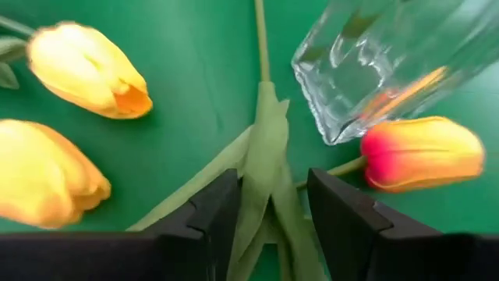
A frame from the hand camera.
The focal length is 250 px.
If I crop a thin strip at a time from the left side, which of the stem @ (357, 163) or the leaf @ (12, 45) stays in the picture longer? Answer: the stem
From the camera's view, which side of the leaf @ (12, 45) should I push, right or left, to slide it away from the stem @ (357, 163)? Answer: right
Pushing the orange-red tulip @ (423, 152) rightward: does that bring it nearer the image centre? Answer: no
